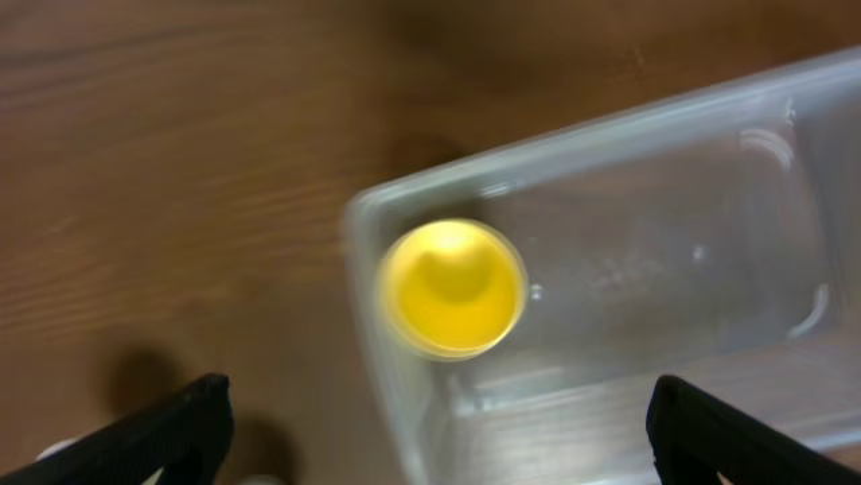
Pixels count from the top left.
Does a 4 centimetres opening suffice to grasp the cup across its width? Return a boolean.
False
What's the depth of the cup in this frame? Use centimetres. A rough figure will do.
27
